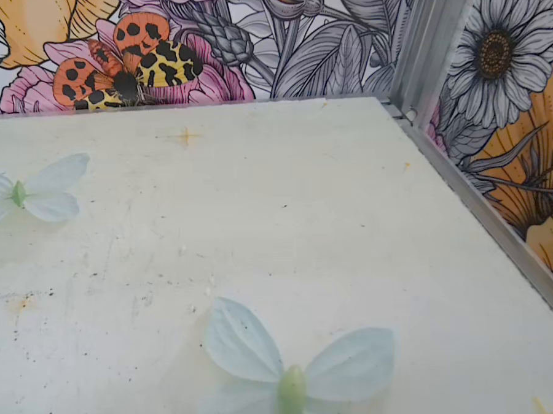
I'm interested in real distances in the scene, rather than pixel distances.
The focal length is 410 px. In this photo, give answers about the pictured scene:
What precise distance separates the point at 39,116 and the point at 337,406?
0.332 meters

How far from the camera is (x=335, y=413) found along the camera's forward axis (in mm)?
199

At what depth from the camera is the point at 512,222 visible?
395 mm

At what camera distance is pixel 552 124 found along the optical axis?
1.163 feet

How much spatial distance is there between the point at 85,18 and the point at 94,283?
270 millimetres

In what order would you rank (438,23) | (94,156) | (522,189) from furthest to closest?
(438,23) > (522,189) > (94,156)

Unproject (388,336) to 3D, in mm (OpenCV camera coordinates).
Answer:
(59, 67, 234)

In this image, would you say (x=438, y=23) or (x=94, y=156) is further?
(x=438, y=23)

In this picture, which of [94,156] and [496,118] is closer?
[94,156]

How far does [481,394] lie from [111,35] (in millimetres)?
404

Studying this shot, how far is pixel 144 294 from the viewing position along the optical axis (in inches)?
9.21

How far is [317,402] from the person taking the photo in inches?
7.93

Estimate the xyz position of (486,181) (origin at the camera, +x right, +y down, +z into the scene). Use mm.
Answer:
(193, -21, 419)

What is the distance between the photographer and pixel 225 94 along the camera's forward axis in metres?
0.446

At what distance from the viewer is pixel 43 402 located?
18.3cm

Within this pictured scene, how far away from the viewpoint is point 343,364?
0.218 m

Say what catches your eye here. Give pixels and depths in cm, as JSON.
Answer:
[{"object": "printed butterfly", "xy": [293, 392], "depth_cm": 20.4}]

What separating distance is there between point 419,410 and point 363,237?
110 mm
